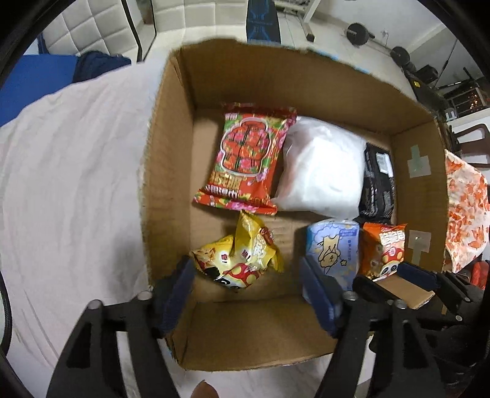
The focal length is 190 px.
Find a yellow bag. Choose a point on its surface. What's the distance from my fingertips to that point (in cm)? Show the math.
Where the fingertips would meet: pixel (245, 255), depth ≈ 13.1 cm
Yellow bag: pixel (237, 262), depth ≈ 16.2 cm
Forward = object depth − fingertip depth = 16.2 − 13.1 = 3.1 cm
Right of the fingertips ≈ -0.7 cm
Down from the fingertips ≈ 1.5 cm
Distance = √(forward² + right² + down²) = √(3.1² + (-0.7)² + 1.5²) = 3.5 cm
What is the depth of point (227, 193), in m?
0.175
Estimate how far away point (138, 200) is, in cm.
19.5
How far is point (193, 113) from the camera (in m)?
0.187
